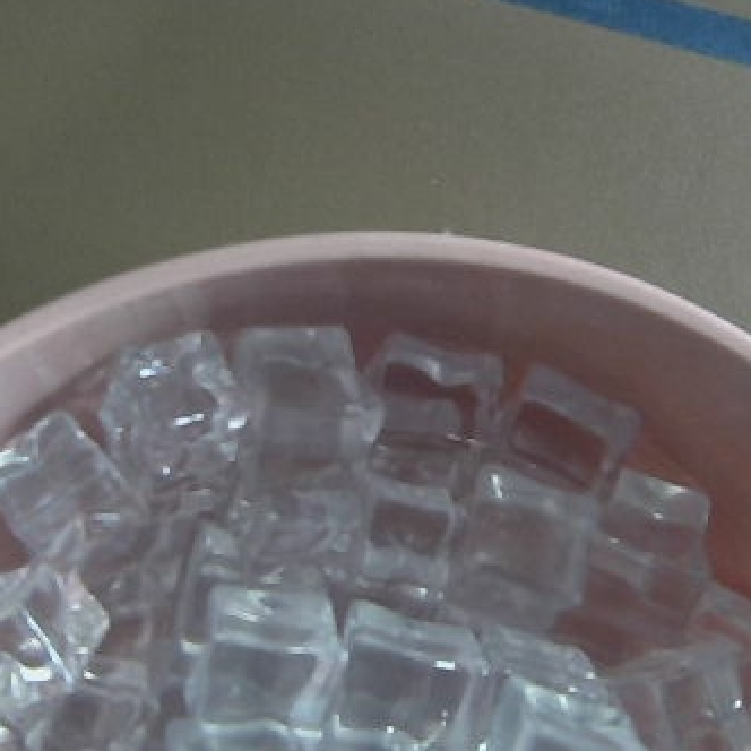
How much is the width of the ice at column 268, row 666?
Approximately 2.3 centimetres.

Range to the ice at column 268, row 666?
Approximately 18.0 centimetres.

